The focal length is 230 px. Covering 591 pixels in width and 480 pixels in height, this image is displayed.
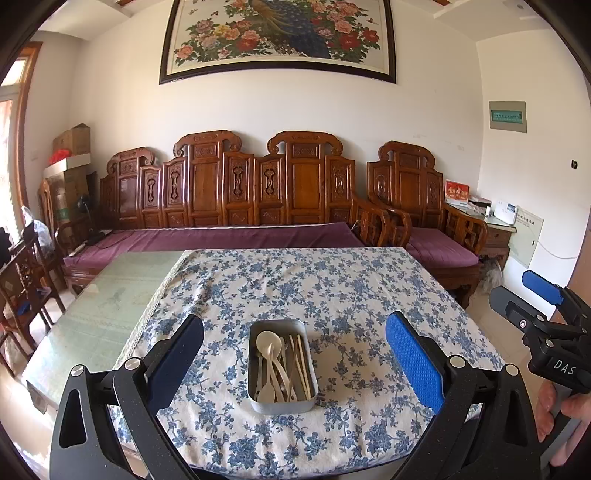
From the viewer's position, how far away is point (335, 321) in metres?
0.568

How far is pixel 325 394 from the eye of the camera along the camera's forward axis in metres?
0.374

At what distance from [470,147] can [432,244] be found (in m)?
1.202

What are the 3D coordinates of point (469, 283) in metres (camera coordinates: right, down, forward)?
(1.140, 0.207, 1.159)

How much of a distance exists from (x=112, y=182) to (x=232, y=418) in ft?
6.475

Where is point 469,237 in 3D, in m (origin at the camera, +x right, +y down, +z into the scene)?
(1.226, -0.100, 1.257)

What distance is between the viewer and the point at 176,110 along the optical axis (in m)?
1.279

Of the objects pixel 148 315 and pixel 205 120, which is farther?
pixel 205 120

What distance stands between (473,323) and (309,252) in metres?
0.679

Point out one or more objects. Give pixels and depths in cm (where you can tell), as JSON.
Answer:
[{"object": "armchair", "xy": [436, 244], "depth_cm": 125.2}, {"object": "blue floral cloth", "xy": [332, 295], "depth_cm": 66.5}, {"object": "grey metal tin", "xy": [282, 401]}]

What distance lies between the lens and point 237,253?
0.895 m

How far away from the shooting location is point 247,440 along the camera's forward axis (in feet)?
0.913

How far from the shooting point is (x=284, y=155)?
1.450 m

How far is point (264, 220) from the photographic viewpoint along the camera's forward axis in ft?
5.048

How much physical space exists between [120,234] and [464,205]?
2.813 metres

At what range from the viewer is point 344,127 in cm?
142.9

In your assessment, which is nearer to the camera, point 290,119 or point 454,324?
point 454,324

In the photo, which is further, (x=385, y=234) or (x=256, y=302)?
(x=385, y=234)
